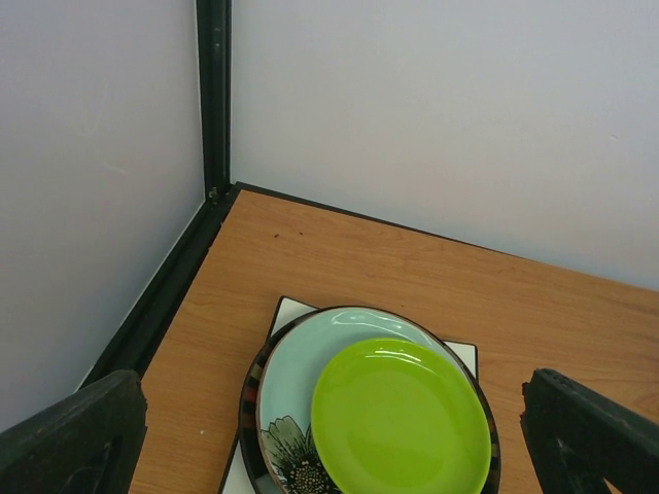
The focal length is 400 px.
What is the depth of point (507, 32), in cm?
41.0
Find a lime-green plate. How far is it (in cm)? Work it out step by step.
Location: (399, 422)
Opposite edges: (311, 416), (485, 416)
Span in pixels = 485 - 311 = 174 px
Actual span ~ 15.1 cm
Distance from the camera = focal length * actual span / span in pixels = 400 * 15.1 / 174 = 34.7 cm
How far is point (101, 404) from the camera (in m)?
0.078
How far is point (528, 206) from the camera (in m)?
0.542
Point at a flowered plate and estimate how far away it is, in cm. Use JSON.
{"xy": [299, 359], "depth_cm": 36.4}
